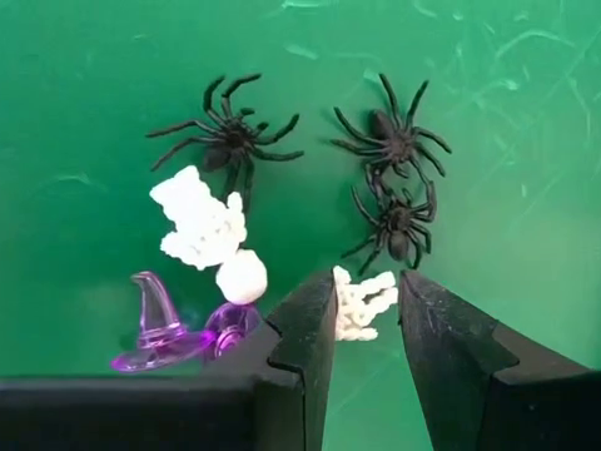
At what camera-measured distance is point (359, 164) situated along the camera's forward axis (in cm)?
11.0

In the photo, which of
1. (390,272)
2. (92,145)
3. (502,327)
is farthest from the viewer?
(390,272)

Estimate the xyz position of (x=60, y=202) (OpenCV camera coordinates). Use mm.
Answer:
(-54, -5, 97)

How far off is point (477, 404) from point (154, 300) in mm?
78

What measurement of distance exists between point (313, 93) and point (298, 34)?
14 mm

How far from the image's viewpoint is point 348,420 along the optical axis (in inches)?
5.08

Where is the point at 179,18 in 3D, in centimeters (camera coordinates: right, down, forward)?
(-2.7, -4.7, 9.4)

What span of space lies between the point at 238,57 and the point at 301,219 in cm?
4.3

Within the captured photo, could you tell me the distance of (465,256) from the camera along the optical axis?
0.13 m

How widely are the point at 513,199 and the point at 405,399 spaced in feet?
0.24

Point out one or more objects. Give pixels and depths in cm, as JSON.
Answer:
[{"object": "purple hat", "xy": [154, 328], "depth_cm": 10.6}, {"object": "white skeleton", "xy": [362, 302], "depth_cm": 11.3}]

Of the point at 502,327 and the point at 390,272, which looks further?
the point at 390,272

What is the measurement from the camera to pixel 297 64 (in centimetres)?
10.2

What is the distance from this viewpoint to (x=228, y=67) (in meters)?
0.10

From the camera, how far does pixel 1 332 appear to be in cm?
10.1

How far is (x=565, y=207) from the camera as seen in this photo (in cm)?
13.1

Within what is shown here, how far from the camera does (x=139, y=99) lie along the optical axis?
9.6 cm

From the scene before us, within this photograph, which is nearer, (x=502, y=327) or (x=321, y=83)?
(x=502, y=327)
